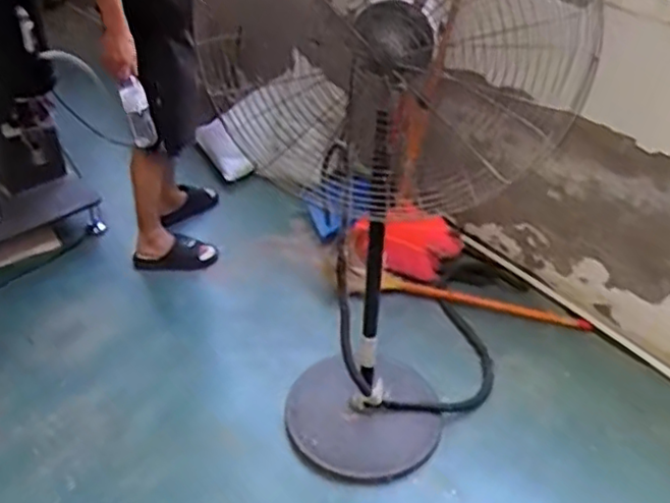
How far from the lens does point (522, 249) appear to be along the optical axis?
2.321 m

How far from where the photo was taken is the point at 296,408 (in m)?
1.761

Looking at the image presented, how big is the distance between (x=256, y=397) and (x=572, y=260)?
1.075 m

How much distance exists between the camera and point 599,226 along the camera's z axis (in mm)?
2060

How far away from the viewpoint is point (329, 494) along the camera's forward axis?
1.647 meters

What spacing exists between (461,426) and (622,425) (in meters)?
0.433

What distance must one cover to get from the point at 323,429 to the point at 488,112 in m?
1.136

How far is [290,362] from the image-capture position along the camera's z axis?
190.0 centimetres

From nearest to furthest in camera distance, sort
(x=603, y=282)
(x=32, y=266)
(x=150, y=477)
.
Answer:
1. (x=150, y=477)
2. (x=603, y=282)
3. (x=32, y=266)

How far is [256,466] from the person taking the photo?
1.720 m

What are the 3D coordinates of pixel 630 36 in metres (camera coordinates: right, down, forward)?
(0.765, -0.557, 1.780)

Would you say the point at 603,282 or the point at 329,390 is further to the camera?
the point at 603,282

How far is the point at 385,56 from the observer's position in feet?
3.898

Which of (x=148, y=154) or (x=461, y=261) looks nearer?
(x=148, y=154)

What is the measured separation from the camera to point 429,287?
2.235 m

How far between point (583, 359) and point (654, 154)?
2.035 ft

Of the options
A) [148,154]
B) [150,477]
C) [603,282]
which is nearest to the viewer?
[150,477]

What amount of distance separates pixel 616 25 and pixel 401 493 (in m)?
1.311

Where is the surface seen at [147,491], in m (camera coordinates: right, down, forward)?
(-0.457, 0.584, 1.675)

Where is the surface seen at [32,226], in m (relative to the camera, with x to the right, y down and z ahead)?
(-1.048, -0.086, 2.379)

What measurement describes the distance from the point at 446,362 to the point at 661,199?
29.03 inches

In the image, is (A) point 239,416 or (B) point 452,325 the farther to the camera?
(B) point 452,325

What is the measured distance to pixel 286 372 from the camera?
6.221 ft
